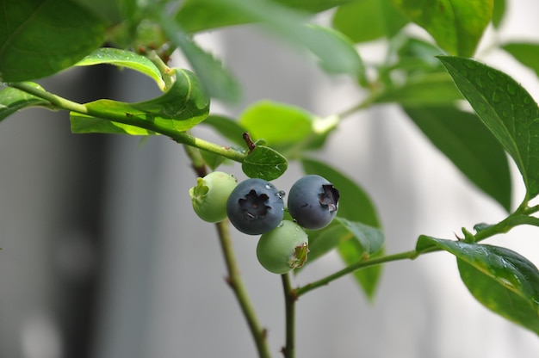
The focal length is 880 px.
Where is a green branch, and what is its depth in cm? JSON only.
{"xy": [132, 122], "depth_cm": 21.6}
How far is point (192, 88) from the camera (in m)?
0.21
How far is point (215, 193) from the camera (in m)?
0.22
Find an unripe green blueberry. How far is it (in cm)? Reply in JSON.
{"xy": [283, 248], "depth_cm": 21.9}
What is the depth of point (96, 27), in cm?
19.9
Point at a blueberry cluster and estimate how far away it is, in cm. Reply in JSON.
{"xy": [269, 213], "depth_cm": 21.7}
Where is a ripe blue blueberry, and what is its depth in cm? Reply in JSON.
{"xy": [255, 206], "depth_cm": 21.5}
